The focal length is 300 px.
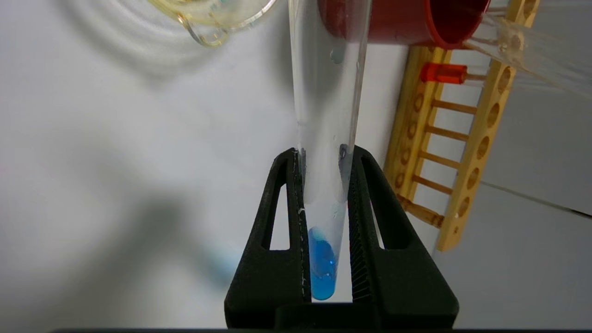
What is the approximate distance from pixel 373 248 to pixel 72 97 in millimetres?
150

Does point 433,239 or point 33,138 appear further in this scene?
point 433,239

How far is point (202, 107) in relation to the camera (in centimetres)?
18.3

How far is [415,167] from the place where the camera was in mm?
354

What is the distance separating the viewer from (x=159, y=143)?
174 mm

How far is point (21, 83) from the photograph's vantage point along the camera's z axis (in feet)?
0.419

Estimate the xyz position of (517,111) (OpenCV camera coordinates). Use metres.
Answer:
(0.304, -0.081, 0.415)

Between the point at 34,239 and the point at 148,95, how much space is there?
91mm

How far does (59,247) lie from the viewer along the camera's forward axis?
0.156 meters

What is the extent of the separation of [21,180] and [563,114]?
0.528m

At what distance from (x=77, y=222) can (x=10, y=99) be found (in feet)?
0.215

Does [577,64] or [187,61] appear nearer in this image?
[187,61]

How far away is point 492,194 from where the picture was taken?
1.475 ft

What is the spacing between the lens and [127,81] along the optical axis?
0.153 meters

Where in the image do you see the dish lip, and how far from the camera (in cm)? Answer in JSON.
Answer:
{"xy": [203, 34], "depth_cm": 16.9}

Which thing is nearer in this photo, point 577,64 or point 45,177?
point 45,177

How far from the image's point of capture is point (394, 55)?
0.941 feet

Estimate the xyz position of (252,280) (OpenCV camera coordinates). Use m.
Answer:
(-0.012, 0.030, 0.082)
